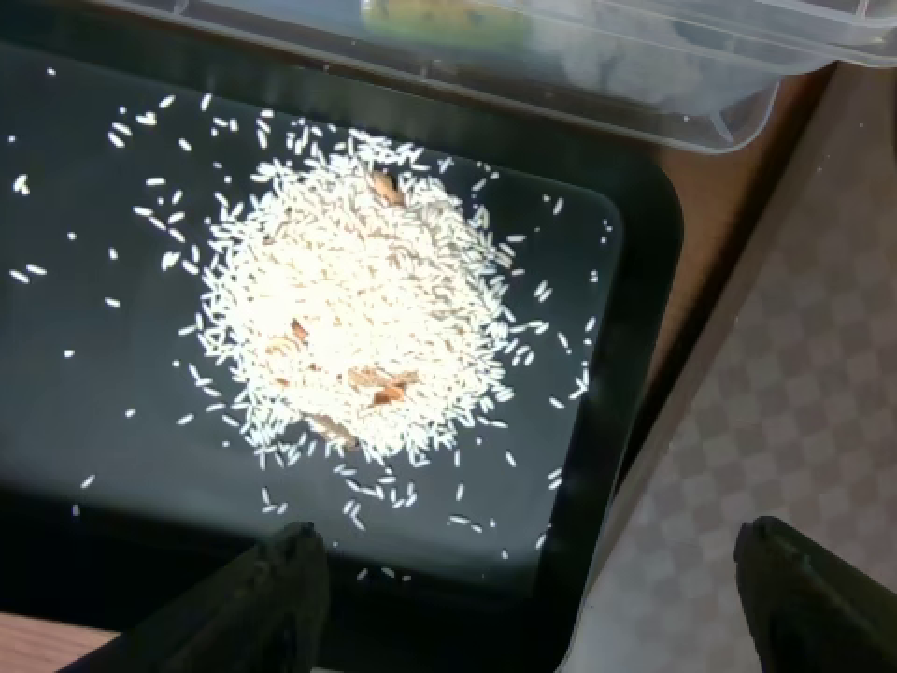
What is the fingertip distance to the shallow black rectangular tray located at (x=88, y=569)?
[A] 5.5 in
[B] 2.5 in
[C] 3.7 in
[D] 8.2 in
[D]
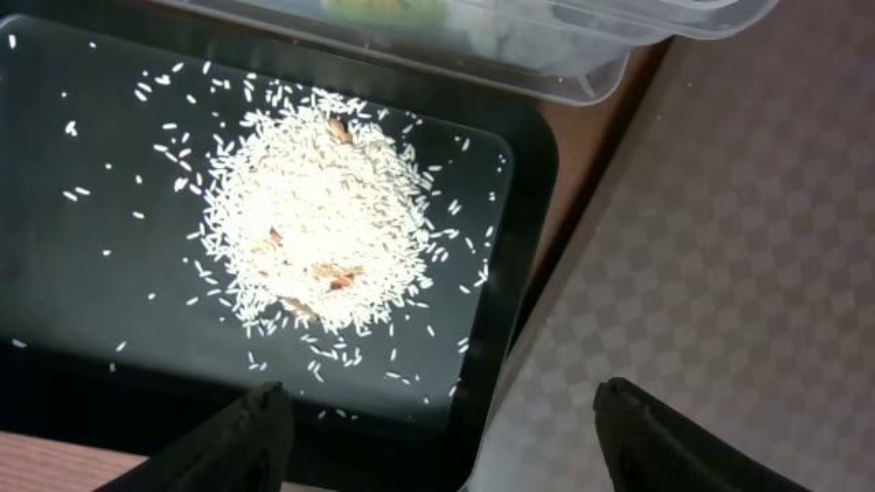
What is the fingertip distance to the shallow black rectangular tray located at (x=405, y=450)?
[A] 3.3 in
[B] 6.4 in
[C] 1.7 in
[B]
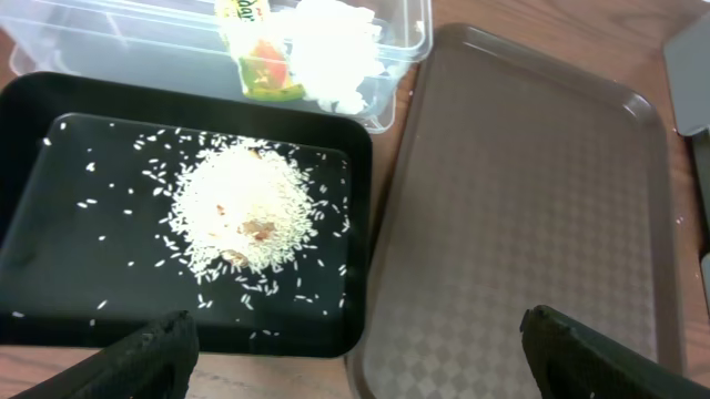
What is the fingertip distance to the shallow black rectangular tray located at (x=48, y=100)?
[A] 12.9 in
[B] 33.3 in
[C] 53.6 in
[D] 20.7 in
[A]
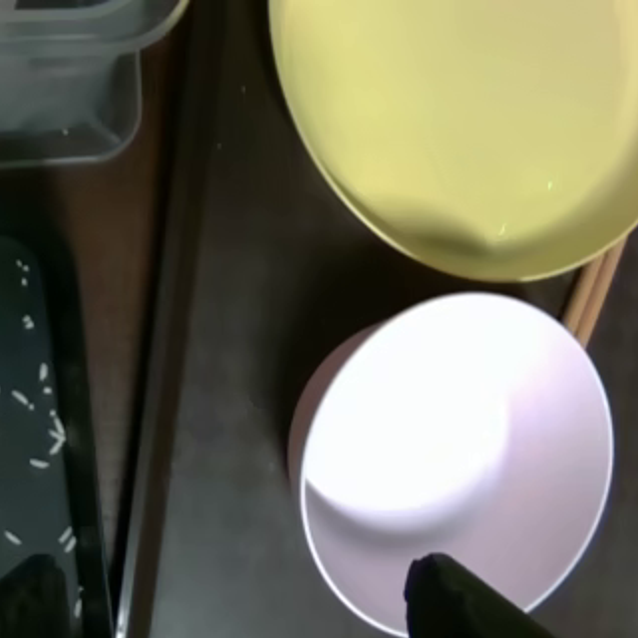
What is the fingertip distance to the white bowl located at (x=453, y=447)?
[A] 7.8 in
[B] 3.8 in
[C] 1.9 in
[A]
